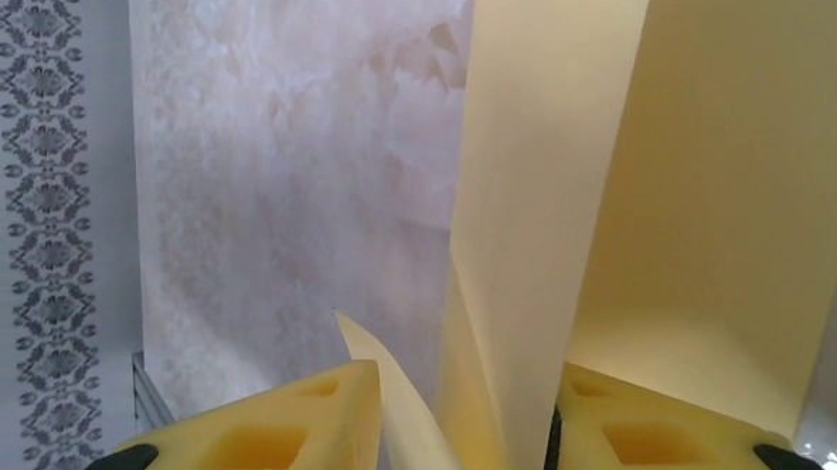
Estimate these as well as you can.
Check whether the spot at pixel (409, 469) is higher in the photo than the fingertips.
No.
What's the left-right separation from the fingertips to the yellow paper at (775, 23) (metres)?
Right 0.055 meters.
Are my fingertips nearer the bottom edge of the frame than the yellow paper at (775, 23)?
Yes.
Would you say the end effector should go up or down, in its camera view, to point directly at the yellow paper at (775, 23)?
Up.
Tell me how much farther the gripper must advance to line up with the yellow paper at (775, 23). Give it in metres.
0.029 meters.
